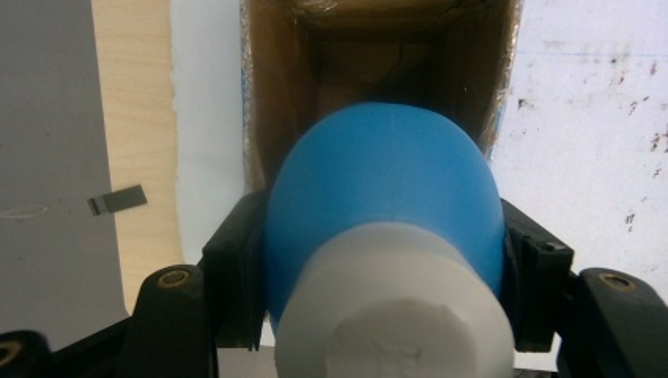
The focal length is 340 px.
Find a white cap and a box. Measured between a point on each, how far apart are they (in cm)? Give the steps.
White cap: at (393, 314), depth ≈ 5.1 cm
Box: at (339, 52), depth ≈ 28.4 cm
Gap in the image plane ≈ 13.3 cm
Depth gap = 28.4 - 5.1 = 23.3 cm
Total distance = √(gap in the image plane² + depth gap²) = √(13.3² + 23.3²) = 26.8 cm
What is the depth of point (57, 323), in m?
1.160
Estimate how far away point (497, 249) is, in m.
0.080
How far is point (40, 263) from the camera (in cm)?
110.6
